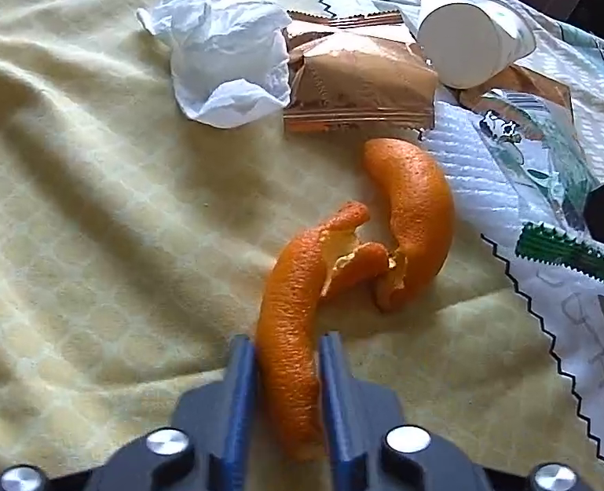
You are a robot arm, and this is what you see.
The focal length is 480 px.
The orange peel located at 292,339 — depth?

I'd estimate 12.0 cm.

Is the spot at 334,369 nearer than 20 cm to the camera or not?

yep

Not the pixel distance, the real one: how far is the orange peel located at 292,339 from the spot at 334,369?

Roughly 1.8 cm.

Work out how far the spot at 344,79 is from the camera's viewpoint.

Estimated at 19.4 cm.

Given the spot at 177,418 and the spot at 466,185, return the one closer to the camera.

The closer one is the spot at 177,418.

Depth reading at the spot at 448,44?

That's 25.7 cm.

Depth difference? the spot at 517,287 vs. the spot at 368,293.

Close to 2.9 cm.

